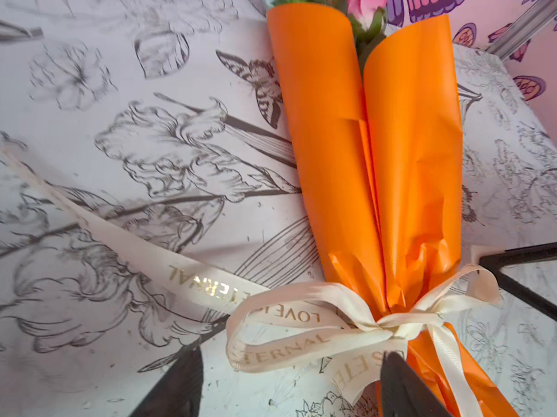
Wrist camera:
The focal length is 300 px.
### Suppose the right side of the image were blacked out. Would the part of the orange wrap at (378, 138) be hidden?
yes

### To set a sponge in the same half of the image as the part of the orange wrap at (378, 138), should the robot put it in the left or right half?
right

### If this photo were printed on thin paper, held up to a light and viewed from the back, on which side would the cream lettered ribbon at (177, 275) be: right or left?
right

